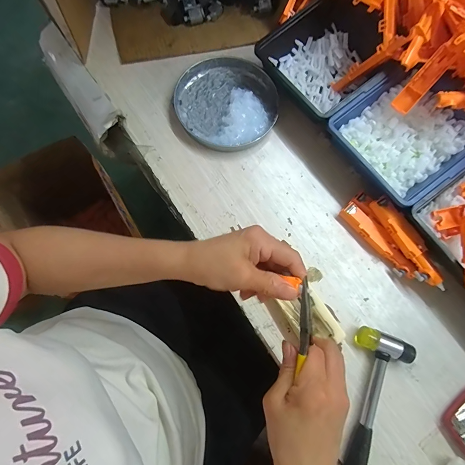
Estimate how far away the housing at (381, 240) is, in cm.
37.4
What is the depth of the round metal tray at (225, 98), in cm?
41.5
